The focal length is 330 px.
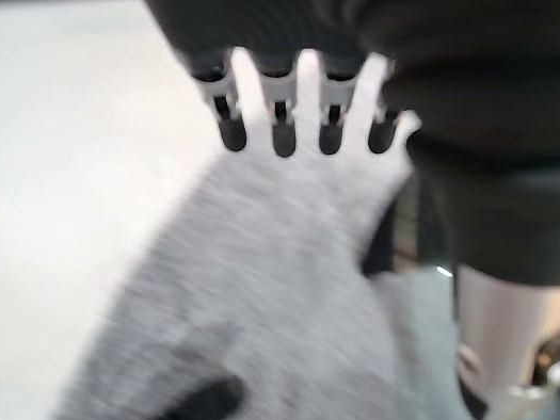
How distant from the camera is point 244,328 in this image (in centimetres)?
59.5

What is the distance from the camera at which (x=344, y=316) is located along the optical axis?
0.634m

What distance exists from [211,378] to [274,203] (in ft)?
1.232

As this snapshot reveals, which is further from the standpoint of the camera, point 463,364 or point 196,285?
point 196,285

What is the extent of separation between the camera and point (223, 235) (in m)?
0.686

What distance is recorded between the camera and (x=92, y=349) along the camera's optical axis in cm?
54.7

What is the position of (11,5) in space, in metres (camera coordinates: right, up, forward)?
(-0.679, 0.514, 0.923)

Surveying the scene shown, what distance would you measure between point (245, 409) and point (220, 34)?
1.898 ft

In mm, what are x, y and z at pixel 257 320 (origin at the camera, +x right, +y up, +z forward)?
(-43, -207, 606)

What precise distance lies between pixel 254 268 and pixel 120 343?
262mm

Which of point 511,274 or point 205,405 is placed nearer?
point 511,274

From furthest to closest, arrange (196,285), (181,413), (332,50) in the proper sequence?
(196,285), (181,413), (332,50)

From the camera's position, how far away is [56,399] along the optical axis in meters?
0.505

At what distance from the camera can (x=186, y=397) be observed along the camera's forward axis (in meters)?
0.521

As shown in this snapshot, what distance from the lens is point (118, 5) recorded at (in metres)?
0.990

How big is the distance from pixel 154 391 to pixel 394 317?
1.508 ft

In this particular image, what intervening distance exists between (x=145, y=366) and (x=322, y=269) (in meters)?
0.365

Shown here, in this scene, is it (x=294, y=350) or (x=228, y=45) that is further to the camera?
(x=294, y=350)

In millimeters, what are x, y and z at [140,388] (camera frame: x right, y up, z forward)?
(-225, -289, 525)

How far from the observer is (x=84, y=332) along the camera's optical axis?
0.561 m

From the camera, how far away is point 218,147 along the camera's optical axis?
799 millimetres

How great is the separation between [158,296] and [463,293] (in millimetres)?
617

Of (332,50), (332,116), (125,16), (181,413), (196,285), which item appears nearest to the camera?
(332,50)
